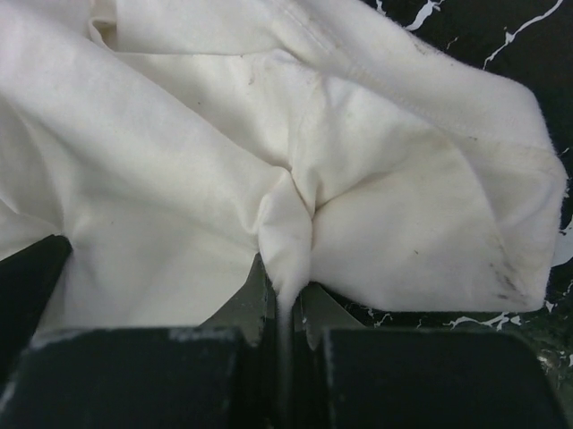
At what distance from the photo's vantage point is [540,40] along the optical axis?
112mm

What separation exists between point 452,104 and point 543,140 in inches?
1.16

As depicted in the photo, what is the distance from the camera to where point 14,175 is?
17.2cm

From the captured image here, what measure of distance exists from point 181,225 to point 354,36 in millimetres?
106

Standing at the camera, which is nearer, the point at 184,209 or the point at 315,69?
the point at 315,69

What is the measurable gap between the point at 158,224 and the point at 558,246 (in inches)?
6.29

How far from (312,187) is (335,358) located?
0.313ft

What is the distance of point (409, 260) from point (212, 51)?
4.41 inches

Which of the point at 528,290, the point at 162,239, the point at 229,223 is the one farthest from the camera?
the point at 162,239

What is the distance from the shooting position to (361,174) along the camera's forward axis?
12.1cm

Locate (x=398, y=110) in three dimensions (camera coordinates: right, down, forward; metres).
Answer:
(0.035, -0.035, 0.112)

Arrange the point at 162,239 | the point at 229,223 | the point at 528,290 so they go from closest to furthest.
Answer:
the point at 528,290 → the point at 229,223 → the point at 162,239

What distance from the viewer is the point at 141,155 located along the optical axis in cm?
14.2

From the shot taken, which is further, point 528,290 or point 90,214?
point 90,214

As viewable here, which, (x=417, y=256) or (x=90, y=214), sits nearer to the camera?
(x=417, y=256)

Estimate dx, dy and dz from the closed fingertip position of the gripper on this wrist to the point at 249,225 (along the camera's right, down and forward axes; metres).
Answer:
(-0.013, -0.017, -0.017)

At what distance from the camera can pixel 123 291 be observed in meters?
0.180

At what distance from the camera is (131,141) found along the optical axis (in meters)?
0.142

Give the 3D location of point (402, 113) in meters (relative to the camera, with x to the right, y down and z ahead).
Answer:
(0.036, -0.034, 0.112)

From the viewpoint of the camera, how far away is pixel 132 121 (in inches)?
5.55

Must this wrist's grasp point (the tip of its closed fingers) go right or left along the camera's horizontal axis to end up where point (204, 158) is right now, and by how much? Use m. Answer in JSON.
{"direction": "left", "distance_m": 0.031}

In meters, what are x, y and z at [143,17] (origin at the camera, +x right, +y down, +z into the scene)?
(-0.062, -0.085, 0.147)

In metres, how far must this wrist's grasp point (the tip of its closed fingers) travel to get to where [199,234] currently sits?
0.041

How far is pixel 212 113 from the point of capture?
0.144 m

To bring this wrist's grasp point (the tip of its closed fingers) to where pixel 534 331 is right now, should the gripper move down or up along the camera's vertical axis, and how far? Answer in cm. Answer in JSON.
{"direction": "down", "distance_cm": 2.1}

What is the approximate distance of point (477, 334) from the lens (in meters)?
0.033

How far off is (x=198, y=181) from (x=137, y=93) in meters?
0.046
